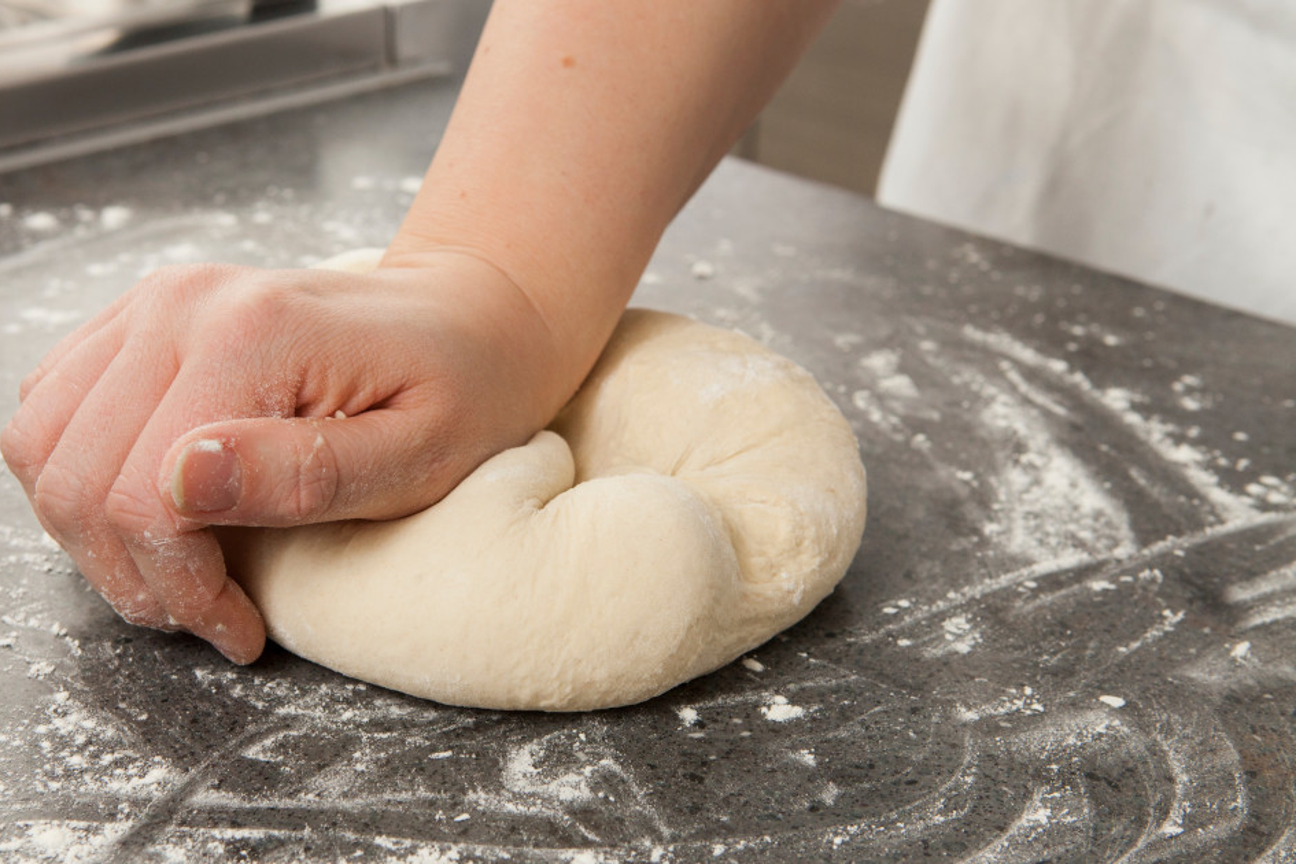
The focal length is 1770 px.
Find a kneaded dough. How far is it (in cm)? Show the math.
Pixel: (591, 538)
Edges: (281, 642), (853, 445)
Size in the image = √((853 - 281)² + (642 - 445)²) = 605 px
True size ≈ 18.5 cm
Depth = focal length · true size / size in the image = 1770 · 18.5 / 605 = 54.1 cm
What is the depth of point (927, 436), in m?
0.687
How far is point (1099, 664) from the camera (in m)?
0.550
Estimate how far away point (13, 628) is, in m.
0.561
